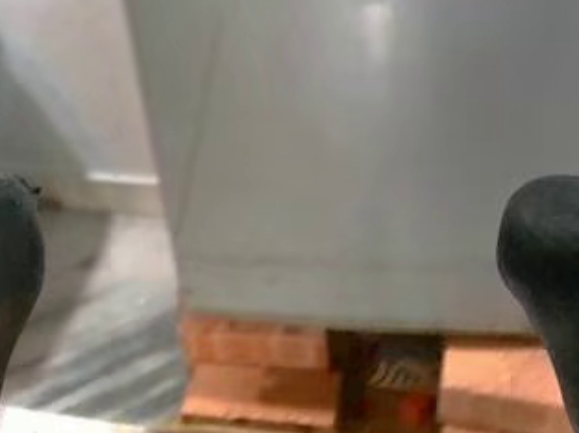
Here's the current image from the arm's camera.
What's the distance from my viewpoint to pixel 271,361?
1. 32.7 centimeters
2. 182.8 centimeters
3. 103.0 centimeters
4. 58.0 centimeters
3.
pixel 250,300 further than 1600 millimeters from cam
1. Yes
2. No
2.
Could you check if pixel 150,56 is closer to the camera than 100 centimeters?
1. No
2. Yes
2.
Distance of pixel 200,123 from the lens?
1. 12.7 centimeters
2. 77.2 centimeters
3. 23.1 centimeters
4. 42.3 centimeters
2.
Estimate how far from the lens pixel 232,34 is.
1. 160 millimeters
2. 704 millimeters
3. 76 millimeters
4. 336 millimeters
2.
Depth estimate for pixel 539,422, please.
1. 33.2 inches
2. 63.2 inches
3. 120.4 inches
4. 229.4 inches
1.
